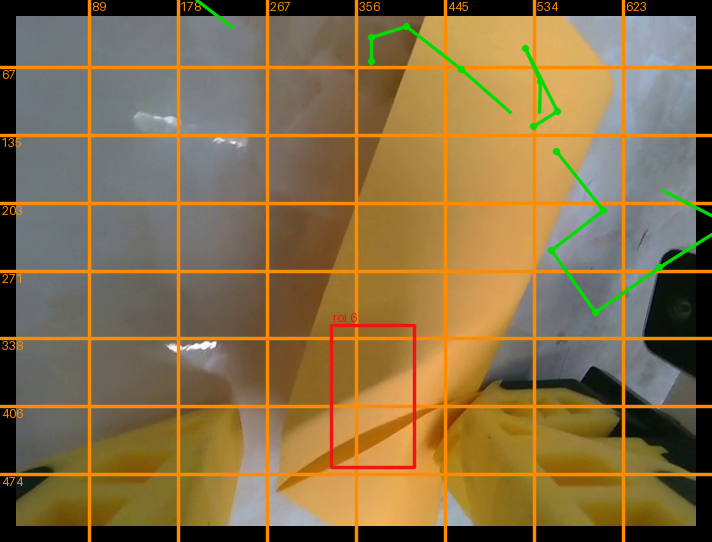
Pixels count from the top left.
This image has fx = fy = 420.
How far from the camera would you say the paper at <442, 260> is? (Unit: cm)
Roughly 10.9 centimetres
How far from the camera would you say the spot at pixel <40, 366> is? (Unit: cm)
Roughly 7.1 centimetres
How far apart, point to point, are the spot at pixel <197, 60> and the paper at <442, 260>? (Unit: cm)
Roughly 7.1 centimetres
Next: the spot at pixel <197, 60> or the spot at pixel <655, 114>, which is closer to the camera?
The spot at pixel <197, 60>
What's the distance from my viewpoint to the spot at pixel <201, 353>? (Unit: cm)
Roughly 8.7 centimetres
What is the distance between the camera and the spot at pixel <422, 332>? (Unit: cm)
Roughly 11.3 centimetres
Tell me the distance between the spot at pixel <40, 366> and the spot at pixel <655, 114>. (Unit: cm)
Roughly 20.8 centimetres
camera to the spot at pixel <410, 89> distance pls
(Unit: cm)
Roughly 8.9 centimetres
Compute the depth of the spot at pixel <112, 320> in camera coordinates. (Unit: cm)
Roughly 7.5 centimetres
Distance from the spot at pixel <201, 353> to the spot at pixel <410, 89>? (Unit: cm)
Roughly 7.1 centimetres
